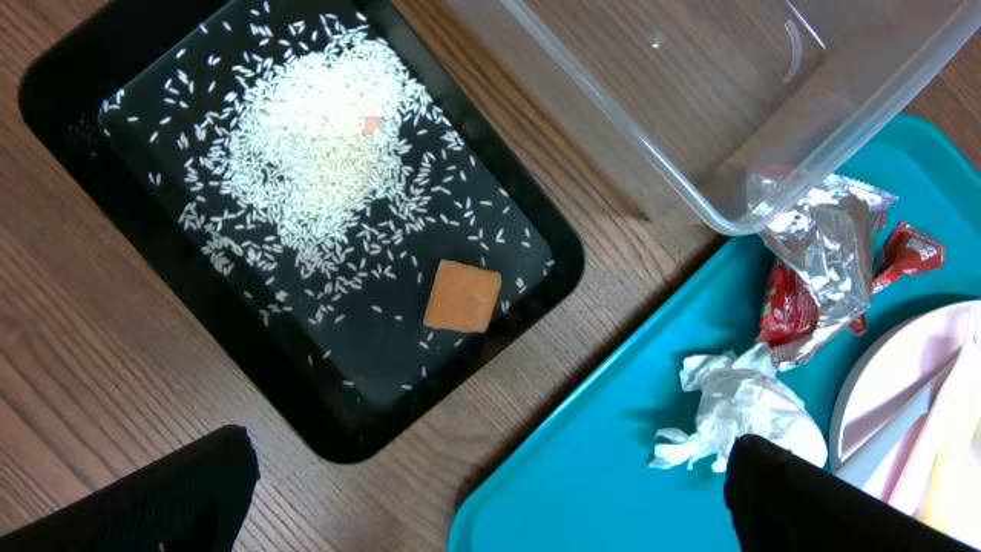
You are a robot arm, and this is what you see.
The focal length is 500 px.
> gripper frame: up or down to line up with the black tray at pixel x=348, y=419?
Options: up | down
down
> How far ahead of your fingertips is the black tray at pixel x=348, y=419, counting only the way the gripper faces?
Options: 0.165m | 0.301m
0.165m
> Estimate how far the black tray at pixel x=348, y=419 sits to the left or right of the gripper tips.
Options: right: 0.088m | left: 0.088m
left: 0.088m
